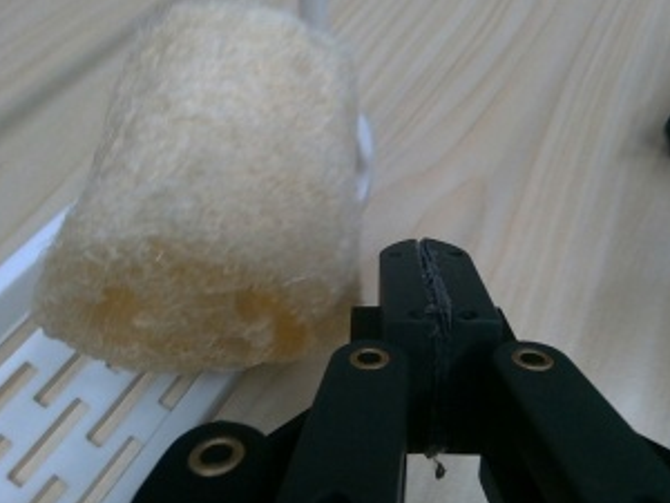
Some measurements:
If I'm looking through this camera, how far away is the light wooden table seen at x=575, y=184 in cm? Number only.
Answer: 17.3
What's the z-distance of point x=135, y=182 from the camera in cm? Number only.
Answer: 9.1
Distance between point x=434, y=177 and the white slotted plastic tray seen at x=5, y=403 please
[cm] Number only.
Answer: 14.4
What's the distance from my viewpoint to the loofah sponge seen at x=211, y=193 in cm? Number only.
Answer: 9.1
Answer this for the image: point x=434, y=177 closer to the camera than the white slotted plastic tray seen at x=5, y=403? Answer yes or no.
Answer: No.
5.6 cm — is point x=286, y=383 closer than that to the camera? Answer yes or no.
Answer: No.
